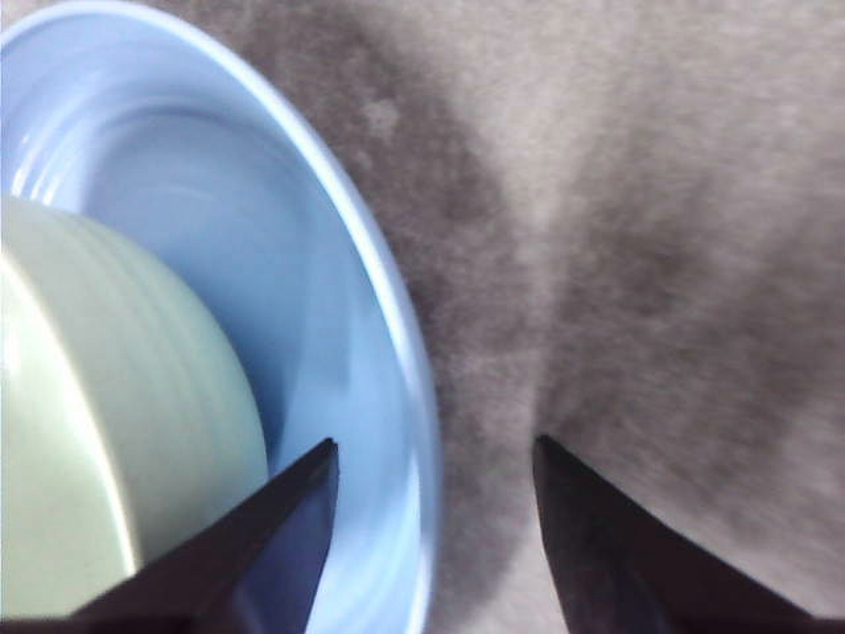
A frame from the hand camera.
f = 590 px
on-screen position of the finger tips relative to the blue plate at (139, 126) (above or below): Below.
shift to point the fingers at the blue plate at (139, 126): Left by 7.8 cm, up by 6.2 cm.
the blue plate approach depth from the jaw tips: 6.2 cm.
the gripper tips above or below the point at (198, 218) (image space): Below.
